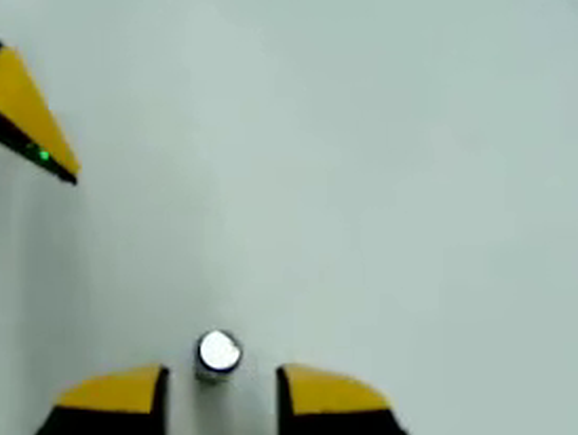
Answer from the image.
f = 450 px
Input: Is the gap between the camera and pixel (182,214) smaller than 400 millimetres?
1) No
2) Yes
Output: 2)
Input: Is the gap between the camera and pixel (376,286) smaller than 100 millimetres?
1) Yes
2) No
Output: 2)
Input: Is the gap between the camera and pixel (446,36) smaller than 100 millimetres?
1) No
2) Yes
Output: 1)
